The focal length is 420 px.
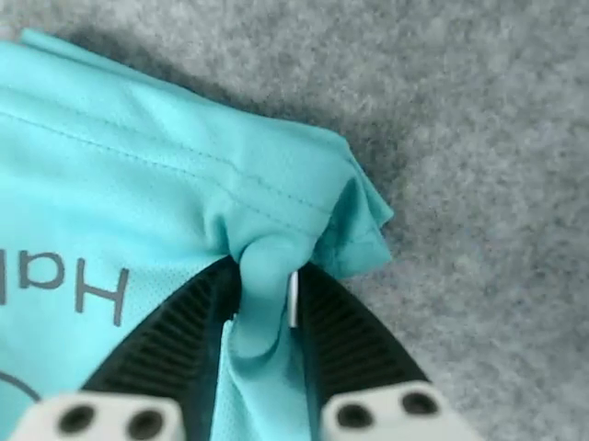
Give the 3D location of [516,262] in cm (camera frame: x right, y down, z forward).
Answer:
(6.2, 1.3, 11.5)

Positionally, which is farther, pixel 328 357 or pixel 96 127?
pixel 96 127

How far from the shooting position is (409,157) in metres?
0.12

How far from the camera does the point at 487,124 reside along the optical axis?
0.353ft

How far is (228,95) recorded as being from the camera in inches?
4.75

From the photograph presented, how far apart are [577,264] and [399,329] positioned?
5.1cm

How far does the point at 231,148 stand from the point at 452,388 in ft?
0.33

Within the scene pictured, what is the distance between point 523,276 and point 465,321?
0.02m

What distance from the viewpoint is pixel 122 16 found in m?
0.12

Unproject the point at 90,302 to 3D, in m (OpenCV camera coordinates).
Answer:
(-0.066, 0.030, 0.140)

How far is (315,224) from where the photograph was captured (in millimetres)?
117

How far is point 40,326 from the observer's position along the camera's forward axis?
0.479 feet

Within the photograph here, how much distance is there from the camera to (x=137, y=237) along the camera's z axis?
0.13 meters

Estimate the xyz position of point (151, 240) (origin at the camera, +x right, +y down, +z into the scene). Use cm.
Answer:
(-4.2, 0.8, 12.9)

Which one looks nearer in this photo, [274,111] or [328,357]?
[328,357]

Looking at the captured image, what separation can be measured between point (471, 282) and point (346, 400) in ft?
0.20

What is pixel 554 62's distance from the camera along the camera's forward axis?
101 mm

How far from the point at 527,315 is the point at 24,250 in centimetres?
15.7

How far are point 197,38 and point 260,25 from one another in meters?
0.02

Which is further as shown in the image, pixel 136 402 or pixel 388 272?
pixel 388 272

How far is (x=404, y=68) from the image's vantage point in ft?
0.36
